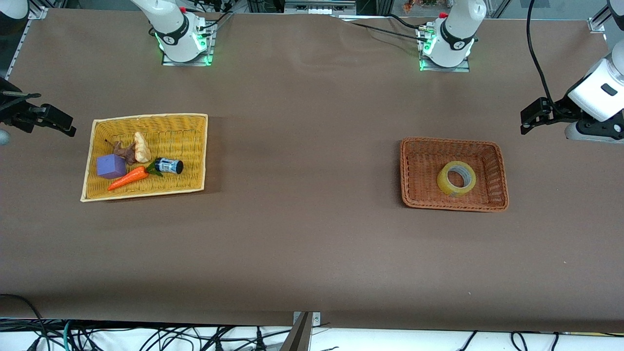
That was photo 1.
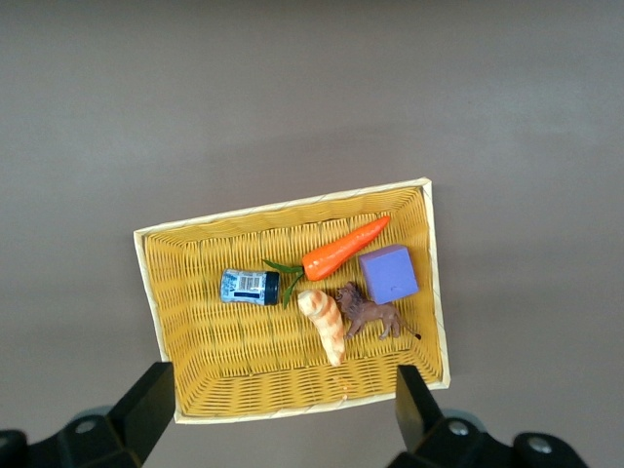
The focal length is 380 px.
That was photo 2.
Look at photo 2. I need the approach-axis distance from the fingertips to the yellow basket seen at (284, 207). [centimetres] ~31.4 centimetres.
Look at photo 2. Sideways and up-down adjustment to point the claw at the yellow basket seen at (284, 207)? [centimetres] 2.4 centimetres to the left and 5.8 centimetres up.
